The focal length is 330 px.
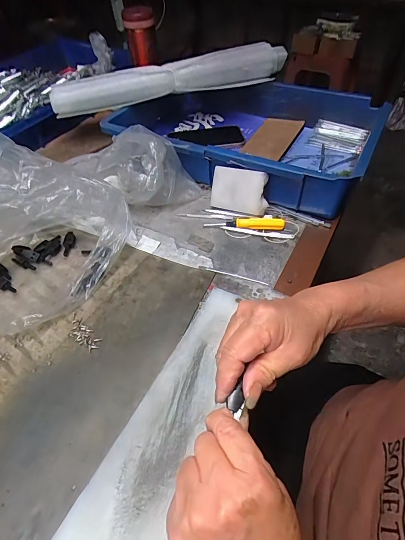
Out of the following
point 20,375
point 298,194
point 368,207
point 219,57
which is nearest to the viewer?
point 20,375

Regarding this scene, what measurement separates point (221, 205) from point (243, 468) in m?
0.369

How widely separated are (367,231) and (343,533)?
1.329 meters

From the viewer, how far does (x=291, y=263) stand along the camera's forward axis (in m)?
0.427

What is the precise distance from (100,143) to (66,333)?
17.12 inches

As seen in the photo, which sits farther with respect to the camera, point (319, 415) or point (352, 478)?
point (319, 415)

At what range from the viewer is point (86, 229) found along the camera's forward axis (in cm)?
48.2

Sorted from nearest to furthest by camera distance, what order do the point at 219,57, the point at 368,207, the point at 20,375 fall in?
the point at 20,375, the point at 219,57, the point at 368,207

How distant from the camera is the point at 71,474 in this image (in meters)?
0.280

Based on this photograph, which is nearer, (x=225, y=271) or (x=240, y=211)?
(x=225, y=271)

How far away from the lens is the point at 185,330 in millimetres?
370

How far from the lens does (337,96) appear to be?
1.919 feet

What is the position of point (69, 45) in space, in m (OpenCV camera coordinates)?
(-0.324, -0.549, 0.794)

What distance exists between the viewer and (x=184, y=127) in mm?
671

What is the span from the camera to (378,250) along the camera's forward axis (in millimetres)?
1303

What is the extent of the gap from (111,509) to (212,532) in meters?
0.121

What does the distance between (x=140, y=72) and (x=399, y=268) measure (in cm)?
51.0

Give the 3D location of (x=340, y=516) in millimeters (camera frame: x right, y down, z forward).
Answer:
(104, 187, 246)

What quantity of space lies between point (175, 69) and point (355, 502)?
637 millimetres

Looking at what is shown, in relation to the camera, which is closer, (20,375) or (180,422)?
(180,422)

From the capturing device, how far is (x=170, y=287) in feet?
1.349

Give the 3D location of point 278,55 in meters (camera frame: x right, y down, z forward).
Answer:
(0.141, -0.401, 0.608)

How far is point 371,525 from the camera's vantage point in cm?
21.1
